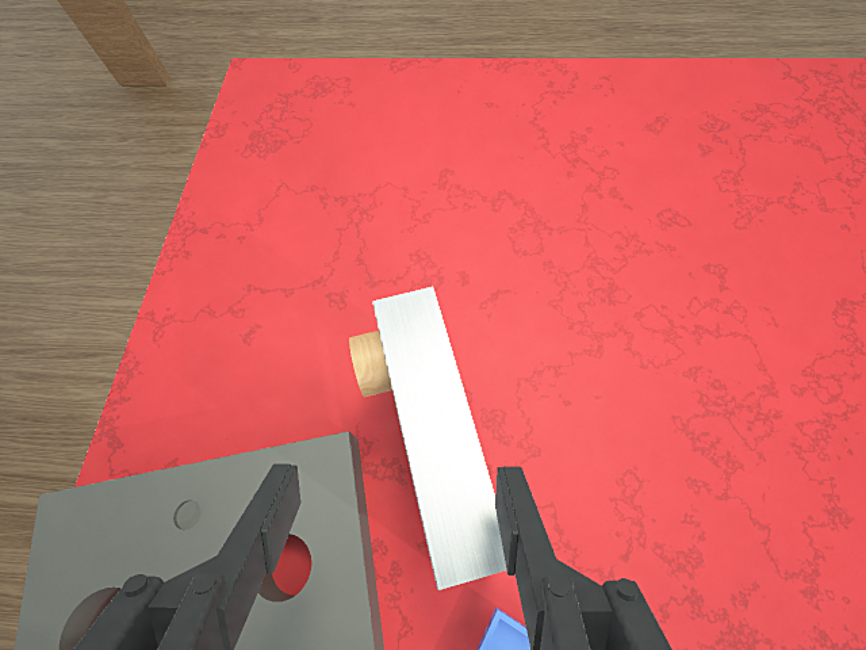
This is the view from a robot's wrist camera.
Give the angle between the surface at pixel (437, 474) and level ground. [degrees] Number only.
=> 0
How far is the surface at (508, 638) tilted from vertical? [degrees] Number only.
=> 90
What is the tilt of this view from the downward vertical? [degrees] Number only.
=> 25
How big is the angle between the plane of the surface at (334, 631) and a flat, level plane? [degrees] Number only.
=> 0
